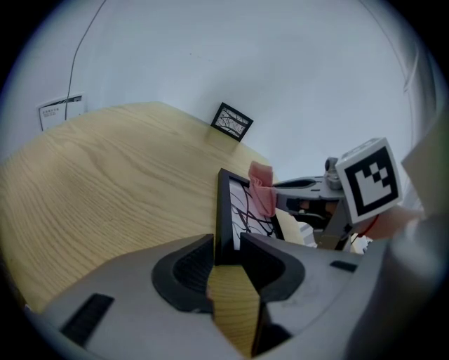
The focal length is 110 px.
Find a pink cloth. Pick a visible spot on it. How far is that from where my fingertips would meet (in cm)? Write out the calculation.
Where the fingertips would meet: pixel (232, 229), depth ~ 11.0 cm
Pink cloth: pixel (262, 191), depth ~ 16.5 cm
Forward = object depth - fingertip depth = 16.5 - 11.0 = 5.5 cm
Right of the fingertips ~ 5.3 cm
Down from the fingertips ~ -3.5 cm
Straight-line distance = sqrt(forward**2 + right**2 + down**2) = sqrt(5.5**2 + 5.3**2 + (-3.5)**2) = 8.4 cm
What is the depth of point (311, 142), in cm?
41.3
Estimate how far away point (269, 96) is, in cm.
33.8
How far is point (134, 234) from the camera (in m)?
0.072
